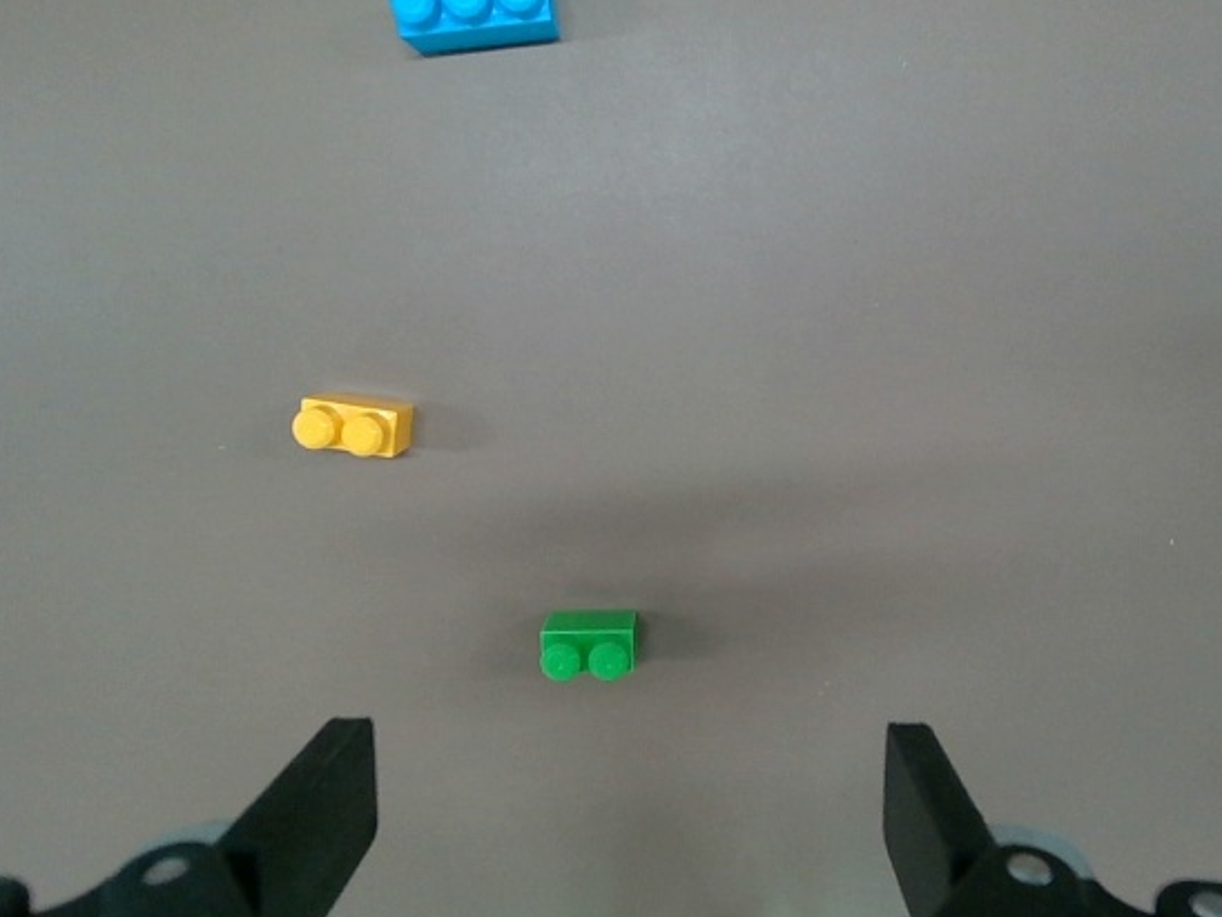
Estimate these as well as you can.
### If the photo were a map with north at the top, would the block at (467, 12) be south of the green two-stud brick at (576, 639)?
no

### Turn the image upside down: which of the green two-stud brick at (576, 639) or the block at (467, 12) would now appear higher?
the green two-stud brick

